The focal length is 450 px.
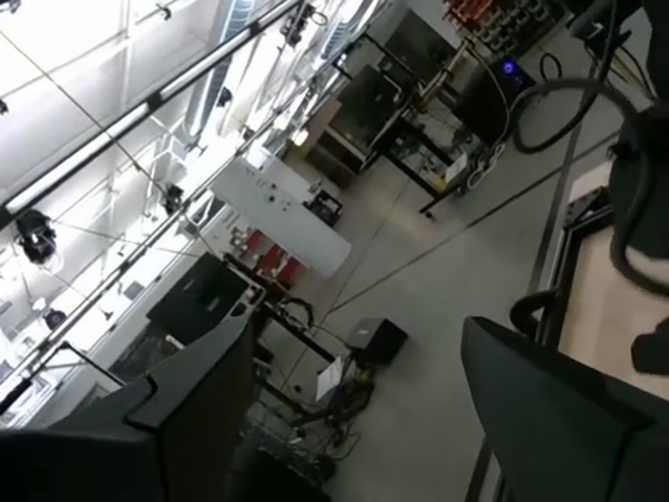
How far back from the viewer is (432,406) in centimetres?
243.0

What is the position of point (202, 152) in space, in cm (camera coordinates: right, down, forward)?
(-152.2, -113.2, 515.6)

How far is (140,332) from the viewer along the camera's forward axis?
15.491ft

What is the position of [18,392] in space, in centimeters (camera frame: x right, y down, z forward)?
(-308.3, 138.0, 424.4)

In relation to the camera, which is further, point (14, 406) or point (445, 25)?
point (445, 25)

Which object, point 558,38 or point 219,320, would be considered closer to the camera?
point 219,320

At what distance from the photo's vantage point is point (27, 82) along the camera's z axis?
2942mm

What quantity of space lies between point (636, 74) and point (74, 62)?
3452 millimetres

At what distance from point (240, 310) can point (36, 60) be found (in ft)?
7.096

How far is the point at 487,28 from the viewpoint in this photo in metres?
5.210

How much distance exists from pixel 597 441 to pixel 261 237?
5353 mm

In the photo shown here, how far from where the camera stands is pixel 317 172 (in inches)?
212.75

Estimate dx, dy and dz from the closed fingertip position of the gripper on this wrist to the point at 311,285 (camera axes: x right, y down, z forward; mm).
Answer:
(-300, 406, 5533)

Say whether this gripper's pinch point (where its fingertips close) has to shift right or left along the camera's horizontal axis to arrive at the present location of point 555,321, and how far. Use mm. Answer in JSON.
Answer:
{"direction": "right", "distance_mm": 278}

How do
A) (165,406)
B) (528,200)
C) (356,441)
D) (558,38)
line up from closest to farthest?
(165,406), (356,441), (528,200), (558,38)

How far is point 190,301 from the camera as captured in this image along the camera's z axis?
125.47 inches

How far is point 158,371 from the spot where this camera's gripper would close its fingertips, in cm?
5.0

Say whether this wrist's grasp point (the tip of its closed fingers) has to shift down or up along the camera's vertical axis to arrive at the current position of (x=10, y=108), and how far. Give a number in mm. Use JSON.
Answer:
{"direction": "up", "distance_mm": 988}

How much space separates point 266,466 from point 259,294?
1276mm

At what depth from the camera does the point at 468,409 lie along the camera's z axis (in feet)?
7.107

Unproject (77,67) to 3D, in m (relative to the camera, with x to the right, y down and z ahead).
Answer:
(-1.887, -1.345, 3.230)

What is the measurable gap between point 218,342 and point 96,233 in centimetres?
536.7

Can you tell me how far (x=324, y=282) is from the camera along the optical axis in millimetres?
5581

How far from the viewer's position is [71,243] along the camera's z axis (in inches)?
178.99

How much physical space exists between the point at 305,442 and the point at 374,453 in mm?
892

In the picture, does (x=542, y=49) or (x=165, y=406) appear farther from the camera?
(x=542, y=49)

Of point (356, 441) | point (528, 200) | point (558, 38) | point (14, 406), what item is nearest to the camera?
point (356, 441)
